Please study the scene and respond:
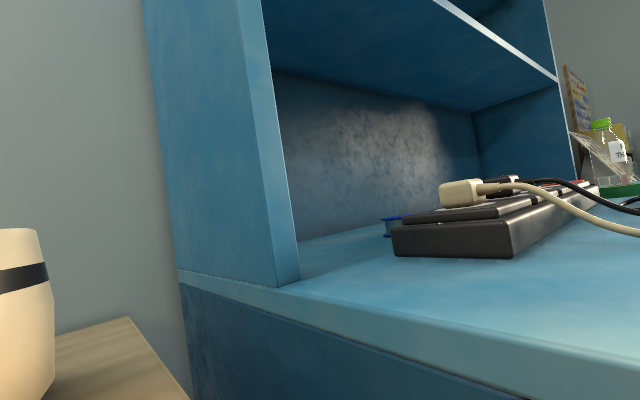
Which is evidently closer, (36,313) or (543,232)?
(36,313)

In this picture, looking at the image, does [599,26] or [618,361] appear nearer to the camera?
[618,361]

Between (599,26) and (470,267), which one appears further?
(599,26)

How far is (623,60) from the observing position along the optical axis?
151.3 centimetres

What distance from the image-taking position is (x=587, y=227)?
27.8cm

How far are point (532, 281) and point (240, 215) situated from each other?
0.213 metres

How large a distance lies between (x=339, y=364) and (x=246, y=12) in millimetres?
267

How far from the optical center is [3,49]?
0.378 meters

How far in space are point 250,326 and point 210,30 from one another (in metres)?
0.275

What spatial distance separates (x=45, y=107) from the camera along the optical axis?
1.301 ft

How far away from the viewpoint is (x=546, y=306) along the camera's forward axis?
0.122m

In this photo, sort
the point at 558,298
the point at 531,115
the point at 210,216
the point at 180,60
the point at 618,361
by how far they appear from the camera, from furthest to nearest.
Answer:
the point at 531,115 → the point at 180,60 → the point at 210,216 → the point at 558,298 → the point at 618,361

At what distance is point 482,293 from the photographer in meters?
0.148

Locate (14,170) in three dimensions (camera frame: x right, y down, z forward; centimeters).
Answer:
(-38.4, -3.7, 37.0)

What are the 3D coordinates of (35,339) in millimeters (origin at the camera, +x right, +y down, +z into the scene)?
(-170, 84, 176)

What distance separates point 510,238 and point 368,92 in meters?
0.655

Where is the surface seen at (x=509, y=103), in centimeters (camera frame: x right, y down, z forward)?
(69.2, -35.2, 107.5)

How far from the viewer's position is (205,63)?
29.0cm

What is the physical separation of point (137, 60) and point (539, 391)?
0.600m

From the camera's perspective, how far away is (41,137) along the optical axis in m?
0.390

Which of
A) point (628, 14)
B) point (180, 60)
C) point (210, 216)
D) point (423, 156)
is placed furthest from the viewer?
point (628, 14)

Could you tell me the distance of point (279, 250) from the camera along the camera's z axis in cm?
22.9

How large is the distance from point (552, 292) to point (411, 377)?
0.076 m
